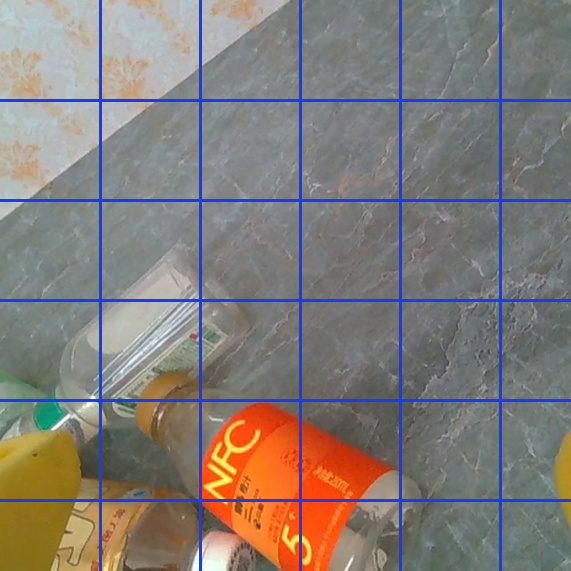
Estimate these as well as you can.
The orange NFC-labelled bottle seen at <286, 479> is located 4.5 inches from the end effector's fingertips.
